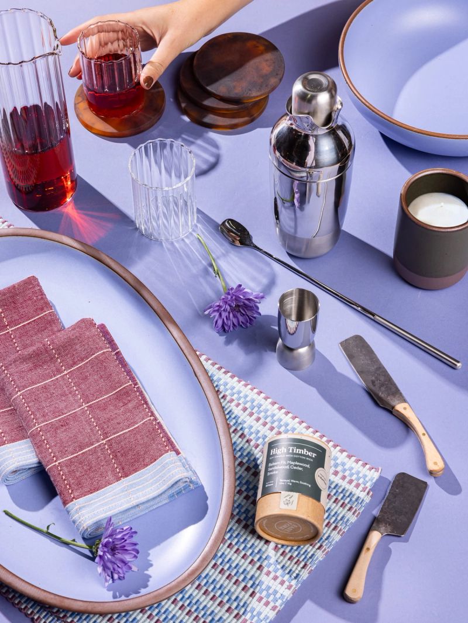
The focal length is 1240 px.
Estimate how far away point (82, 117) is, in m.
1.37
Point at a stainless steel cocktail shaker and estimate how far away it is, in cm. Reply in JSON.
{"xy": [310, 168], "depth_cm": 117.9}
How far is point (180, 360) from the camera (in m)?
1.16
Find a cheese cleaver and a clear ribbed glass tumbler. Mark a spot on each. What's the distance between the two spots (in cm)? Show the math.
Cheese cleaver: at (389, 395), depth ≈ 118.0 cm
Clear ribbed glass tumbler: at (164, 189), depth ≈ 123.6 cm
Gap in the image plane ≈ 29.7 cm
Depth gap = 123.6 - 118.0 = 5.6 cm
Straight-line distance = √(gap in the image plane² + depth gap²) = √(29.7² + 5.6²) = 30.2 cm
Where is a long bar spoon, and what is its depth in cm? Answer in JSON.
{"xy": [245, 241], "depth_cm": 128.5}
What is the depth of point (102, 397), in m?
1.11
